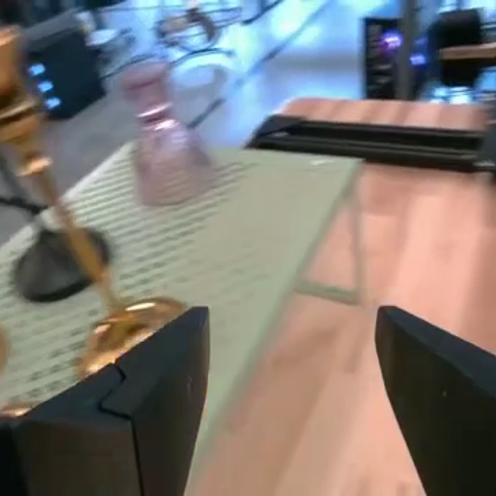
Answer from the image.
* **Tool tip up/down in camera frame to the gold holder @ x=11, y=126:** up
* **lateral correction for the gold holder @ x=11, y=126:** 10.4 centimeters to the left
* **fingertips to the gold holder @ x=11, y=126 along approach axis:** 8.0 centimeters
